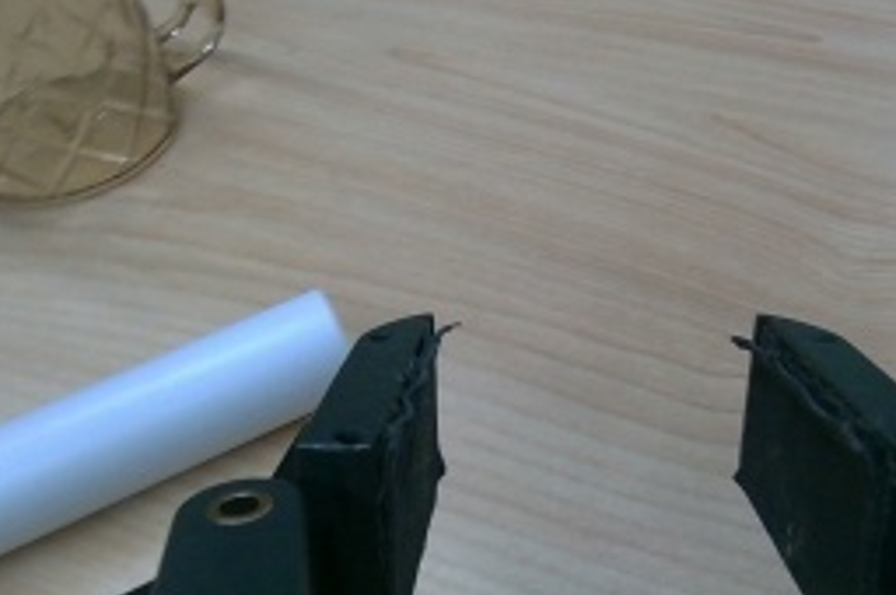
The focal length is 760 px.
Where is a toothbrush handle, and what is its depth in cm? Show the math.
Position in the image: (50, 453)
Edge pixels: (31, 412), (77, 518)
Size in the image = sqrt((77 - 31)^2 + (518 - 412)^2) = 116 px
Physical size ≈ 2.4 cm
Distance = focal length * physical size / size in the image = 760 * 2.4 / 116 = 15.7 cm
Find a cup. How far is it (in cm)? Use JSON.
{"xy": [12, 36], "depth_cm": 19.0}
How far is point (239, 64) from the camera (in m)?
0.271
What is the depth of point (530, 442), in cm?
17.3
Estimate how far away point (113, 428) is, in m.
0.158
